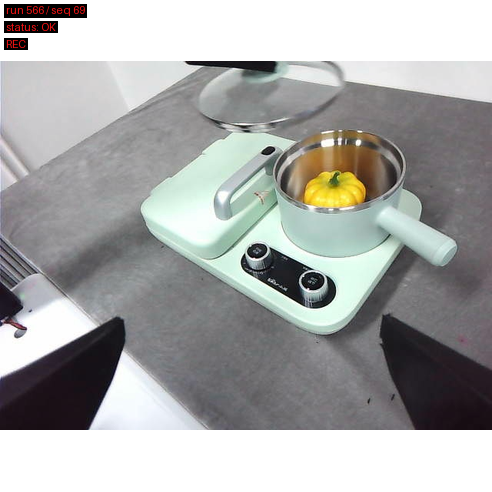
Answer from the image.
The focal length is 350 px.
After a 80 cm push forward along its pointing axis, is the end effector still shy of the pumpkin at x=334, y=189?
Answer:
Nope.
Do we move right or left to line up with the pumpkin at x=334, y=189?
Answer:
Right.
